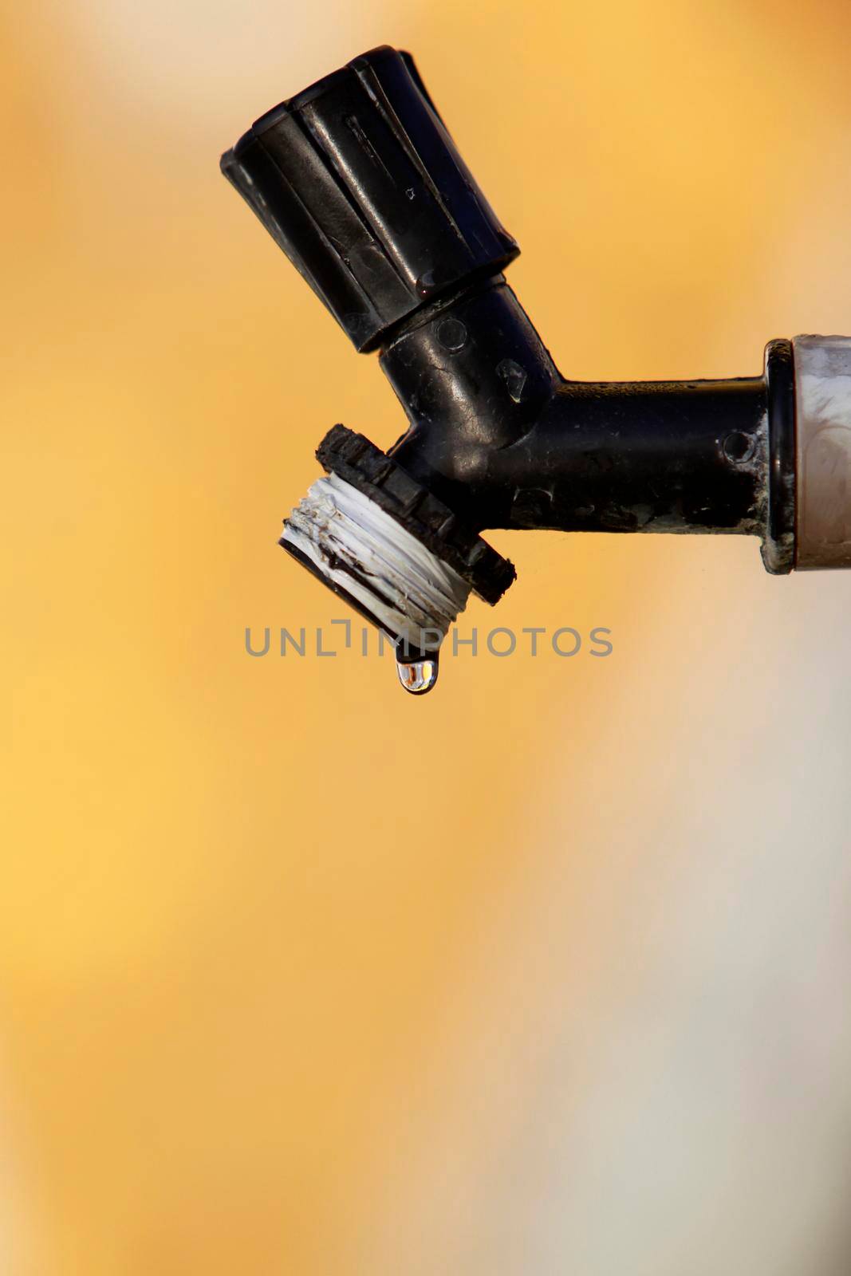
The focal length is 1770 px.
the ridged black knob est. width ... 3 cm
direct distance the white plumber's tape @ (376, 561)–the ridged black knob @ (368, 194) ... 5 cm
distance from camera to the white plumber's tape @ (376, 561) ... 23 cm
